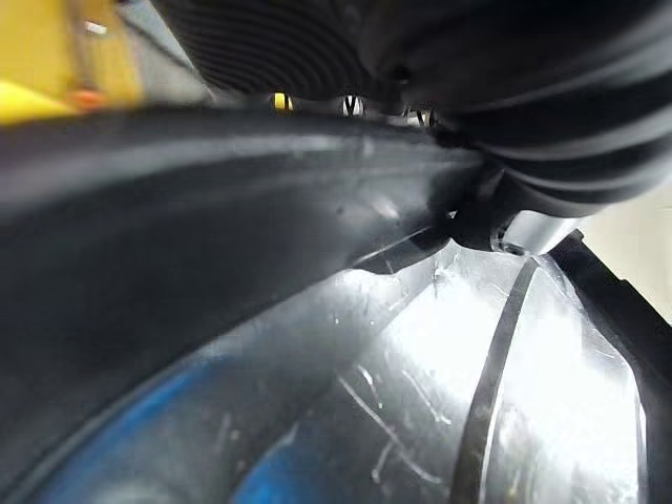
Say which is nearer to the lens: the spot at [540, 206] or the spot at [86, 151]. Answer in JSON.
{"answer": "spot at [86, 151]"}
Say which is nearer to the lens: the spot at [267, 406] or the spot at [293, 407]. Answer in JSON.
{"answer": "spot at [293, 407]"}
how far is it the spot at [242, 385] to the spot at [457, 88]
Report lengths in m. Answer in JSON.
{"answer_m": 0.082}
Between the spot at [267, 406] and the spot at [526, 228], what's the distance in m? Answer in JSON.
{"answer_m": 0.075}
